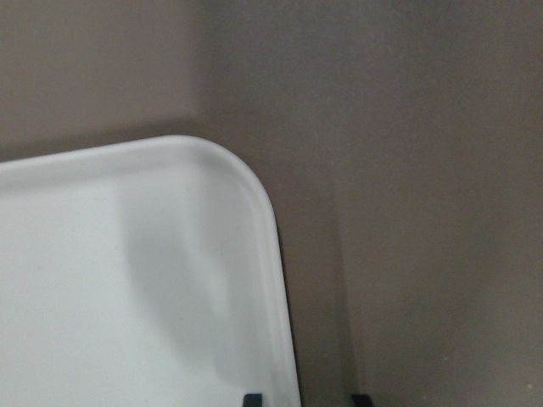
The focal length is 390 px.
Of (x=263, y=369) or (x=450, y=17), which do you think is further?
(x=263, y=369)

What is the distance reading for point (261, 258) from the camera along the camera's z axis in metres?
0.151

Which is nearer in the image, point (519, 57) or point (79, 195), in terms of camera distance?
point (519, 57)

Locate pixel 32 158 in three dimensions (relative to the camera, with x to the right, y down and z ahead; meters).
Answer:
(-0.097, -0.018, 0.159)

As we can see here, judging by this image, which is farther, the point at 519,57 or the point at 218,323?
the point at 218,323

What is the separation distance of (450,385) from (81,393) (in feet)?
0.493

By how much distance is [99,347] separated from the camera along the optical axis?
163 millimetres

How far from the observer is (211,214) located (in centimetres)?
15.2

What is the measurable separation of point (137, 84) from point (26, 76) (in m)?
0.048

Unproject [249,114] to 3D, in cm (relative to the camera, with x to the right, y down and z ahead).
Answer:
(-0.9, -3.3, 14.8)

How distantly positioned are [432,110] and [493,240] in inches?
2.03

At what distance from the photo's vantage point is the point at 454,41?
0.135m

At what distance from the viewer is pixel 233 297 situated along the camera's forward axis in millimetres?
154

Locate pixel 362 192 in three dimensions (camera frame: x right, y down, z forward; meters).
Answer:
(0.033, -0.003, 0.145)

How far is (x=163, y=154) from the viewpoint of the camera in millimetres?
151

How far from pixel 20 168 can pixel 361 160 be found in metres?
0.133

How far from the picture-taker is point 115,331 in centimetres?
16.1

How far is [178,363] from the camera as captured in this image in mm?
161

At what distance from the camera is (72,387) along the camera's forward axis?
6.55 inches
